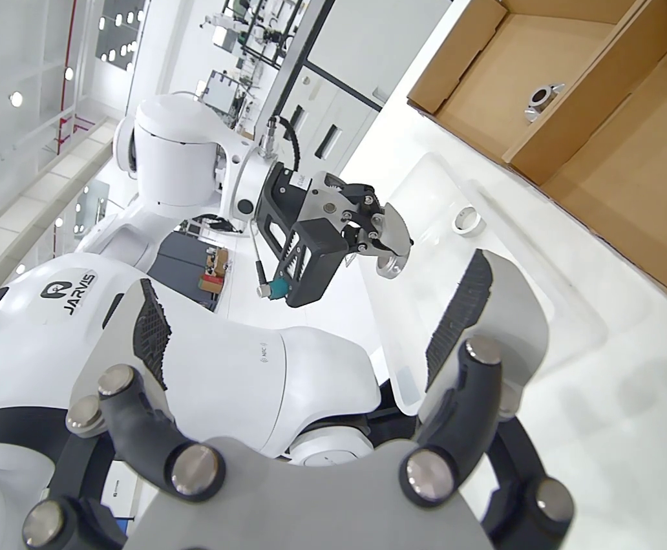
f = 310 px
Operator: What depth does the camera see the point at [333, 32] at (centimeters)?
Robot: 84.3 cm
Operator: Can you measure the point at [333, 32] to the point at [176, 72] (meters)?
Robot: 5.833 m
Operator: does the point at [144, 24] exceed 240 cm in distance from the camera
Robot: yes
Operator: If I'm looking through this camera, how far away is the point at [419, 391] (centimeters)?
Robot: 35.9 cm
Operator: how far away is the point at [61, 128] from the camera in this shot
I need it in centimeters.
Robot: 475.6 cm
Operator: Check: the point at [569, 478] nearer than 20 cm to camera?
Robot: no
